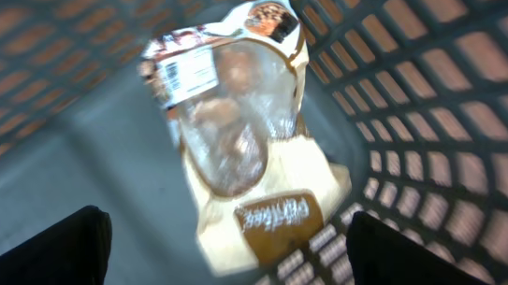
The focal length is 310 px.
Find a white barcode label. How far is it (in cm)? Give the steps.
Location: (186, 70)
Edge pixels: (165, 83), (214, 66)
Size in pixels = √((214 - 165)² + (83 - 66)²) = 52 px
Real size ≈ 4.6 cm
Depth = focal length × real size / size in pixels = 310 × 4.6 / 52 = 27.4 cm
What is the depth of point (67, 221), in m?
0.08
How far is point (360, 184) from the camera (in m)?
0.28
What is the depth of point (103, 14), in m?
0.20
